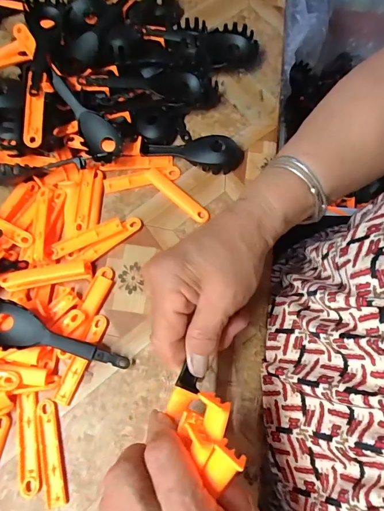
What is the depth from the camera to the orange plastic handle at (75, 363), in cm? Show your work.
Edge pixels: (102, 315), (59, 404)
Actual size parallel to the image plane ≈ 8.4 cm
Apparent size = √((102 - 59)² + (404 - 315)²) = 99 px
Focal length ≈ 370 px
Depth = focal length · actual size / apparent size = 370 · 8.4 / 99 = 31.4 cm
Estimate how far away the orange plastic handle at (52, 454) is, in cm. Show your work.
Edge pixels: (45, 399), (58, 508)
Actual size parallel to the image plane ≈ 8.5 cm
Apparent size = √((58 - 45)² + (508 - 399)²) = 110 px
Depth = focal length · actual size / apparent size = 370 · 8.5 / 110 = 28.6 cm
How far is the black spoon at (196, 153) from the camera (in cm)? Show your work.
Edge pixels: (143, 153), (244, 153)
Actual size parallel to the image plane ≈ 10.1 cm
Apparent size = 244 - 143 = 101 px
Depth = focal length · actual size / apparent size = 370 · 10.1 / 101 = 37.0 cm
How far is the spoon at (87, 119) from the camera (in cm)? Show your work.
Edge pixels: (51, 70), (99, 156)
Actual size parallel to the image plane ≈ 9.4 cm
Apparent size = √((99 - 51)² + (156 - 70)²) = 98 px
Depth = focal length · actual size / apparent size = 370 · 9.4 / 98 = 35.5 cm
